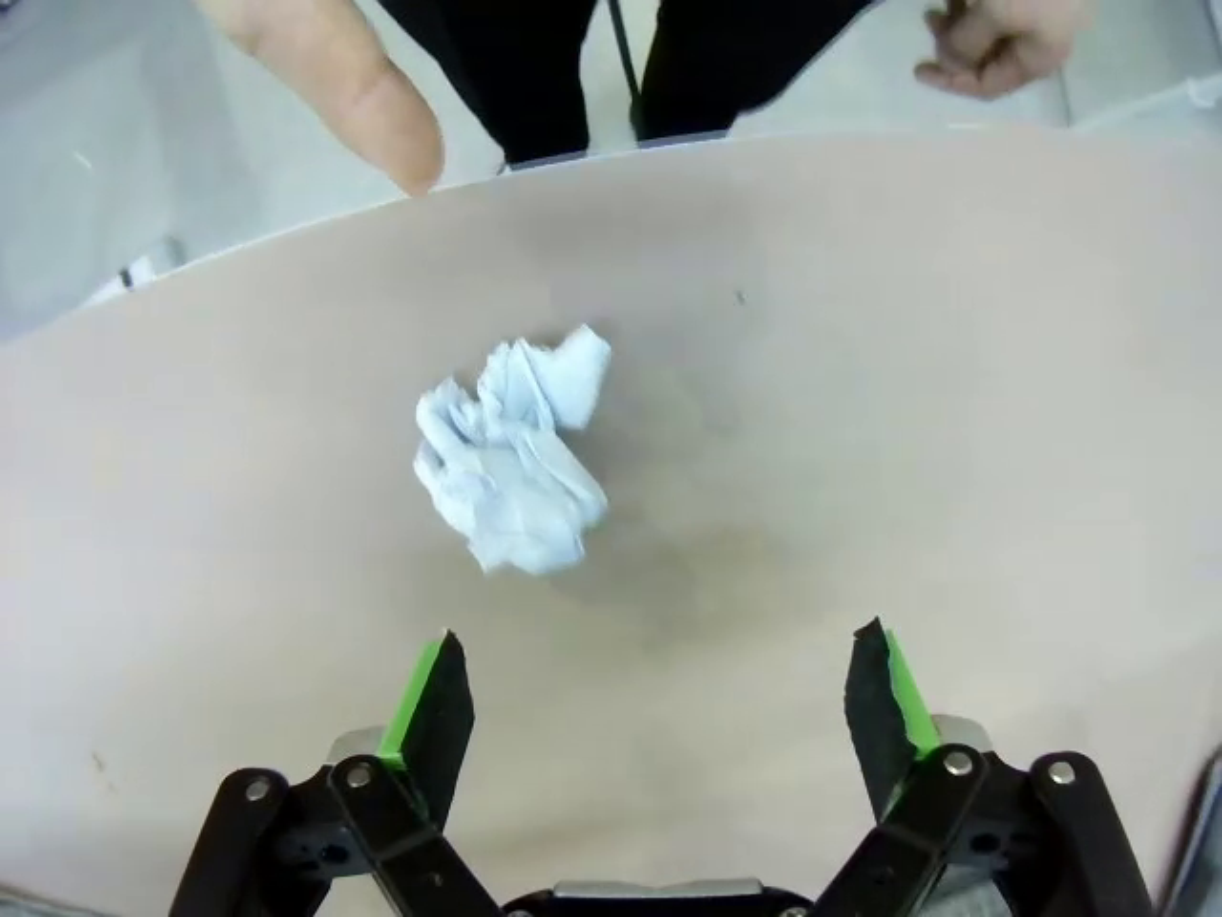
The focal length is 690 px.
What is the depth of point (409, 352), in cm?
18.9
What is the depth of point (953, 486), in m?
0.202
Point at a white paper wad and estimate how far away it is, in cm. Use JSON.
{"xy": [508, 461], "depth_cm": 16.6}
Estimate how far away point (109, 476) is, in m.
0.190
